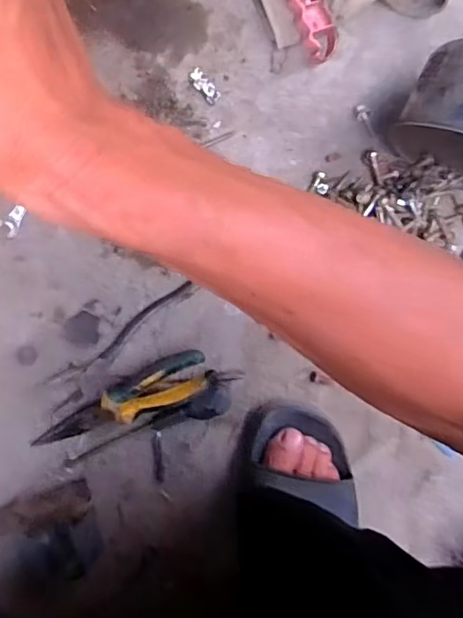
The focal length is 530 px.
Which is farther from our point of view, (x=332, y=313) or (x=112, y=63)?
(x=112, y=63)

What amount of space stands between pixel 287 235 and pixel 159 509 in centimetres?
44.5

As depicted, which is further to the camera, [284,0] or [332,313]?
[284,0]

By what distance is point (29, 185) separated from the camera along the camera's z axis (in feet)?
0.601

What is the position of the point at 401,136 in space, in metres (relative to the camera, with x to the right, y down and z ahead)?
(0.167, -0.176, 0.551)

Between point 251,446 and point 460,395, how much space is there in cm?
36.2

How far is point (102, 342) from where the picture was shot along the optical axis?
0.537 meters

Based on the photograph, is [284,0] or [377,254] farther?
[284,0]

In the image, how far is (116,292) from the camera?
53.0 centimetres

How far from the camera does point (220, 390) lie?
55.2 cm

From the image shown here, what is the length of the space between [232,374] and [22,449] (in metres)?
0.226

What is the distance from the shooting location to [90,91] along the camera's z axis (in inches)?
7.53

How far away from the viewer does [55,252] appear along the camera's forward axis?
51.6 centimetres

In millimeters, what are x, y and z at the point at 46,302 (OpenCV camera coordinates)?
(-188, -7, 522)

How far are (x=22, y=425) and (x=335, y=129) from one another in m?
0.437

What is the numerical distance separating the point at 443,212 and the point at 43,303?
0.414 metres

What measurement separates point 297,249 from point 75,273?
0.362 metres

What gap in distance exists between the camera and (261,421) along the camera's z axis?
0.573 metres

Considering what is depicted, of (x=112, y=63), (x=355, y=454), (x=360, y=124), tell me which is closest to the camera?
(x=112, y=63)

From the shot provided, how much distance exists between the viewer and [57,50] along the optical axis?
17.3 cm

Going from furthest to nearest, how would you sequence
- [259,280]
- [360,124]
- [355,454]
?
[355,454]
[360,124]
[259,280]

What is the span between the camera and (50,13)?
0.169 metres

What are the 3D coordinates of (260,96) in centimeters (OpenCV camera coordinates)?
(2.8, -21.4, 52.0)
